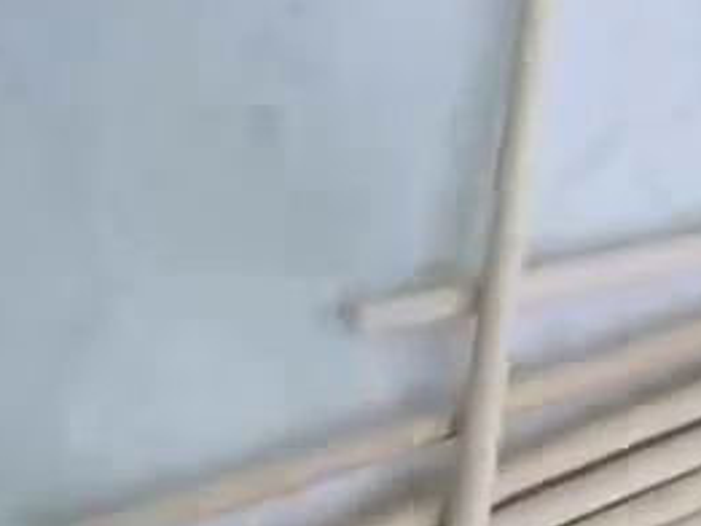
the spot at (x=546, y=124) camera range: 20 cm
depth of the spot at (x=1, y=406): 19 cm
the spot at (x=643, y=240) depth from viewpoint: 20 cm
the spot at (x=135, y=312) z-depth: 19 cm
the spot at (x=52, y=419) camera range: 19 cm
